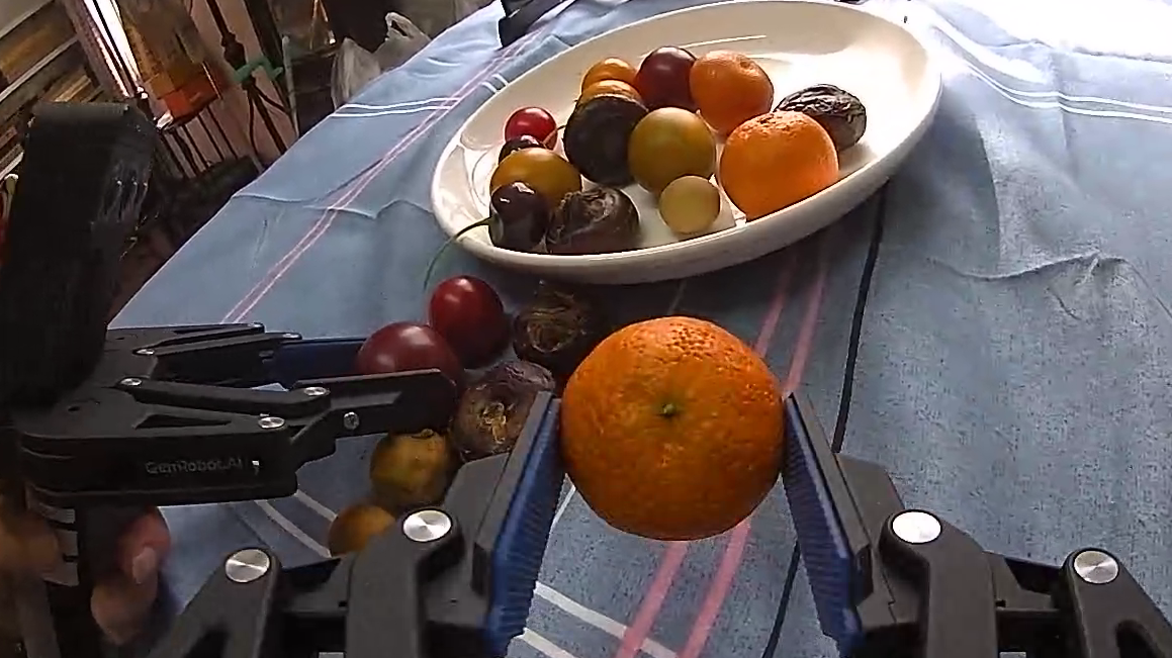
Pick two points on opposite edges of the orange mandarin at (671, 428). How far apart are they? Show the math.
Actual size ≈ 4.4 cm
Edge pixels: (671, 316), (671, 542)
Size in the image = 542 − 316 = 226 px
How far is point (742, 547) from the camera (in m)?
0.148
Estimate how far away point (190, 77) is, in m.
2.020
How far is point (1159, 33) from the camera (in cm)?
30.3
